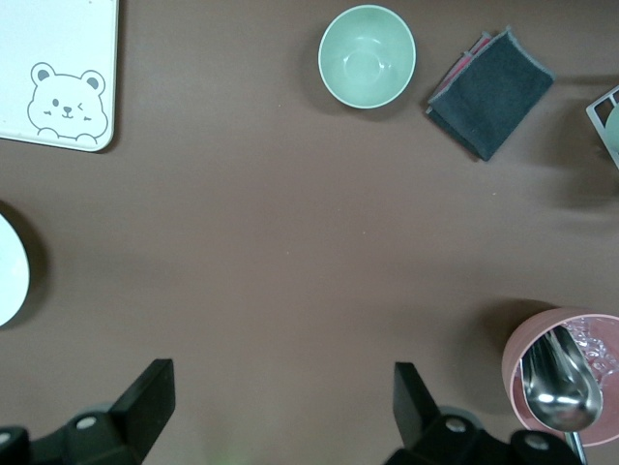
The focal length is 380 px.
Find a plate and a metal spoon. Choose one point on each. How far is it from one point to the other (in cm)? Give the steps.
Plate: pixel (14, 261), depth ≈ 56.1 cm
Metal spoon: pixel (562, 389), depth ≈ 52.7 cm
Gap across the image ≈ 82.7 cm
Depth gap = 56.1 - 52.7 = 3.4 cm
Straight-line distance = √(gap across the image² + depth gap²) = √(82.7² + 3.4²) = 82.8 cm
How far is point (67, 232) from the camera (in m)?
0.568
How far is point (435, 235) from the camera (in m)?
0.555
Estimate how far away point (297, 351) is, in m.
0.597
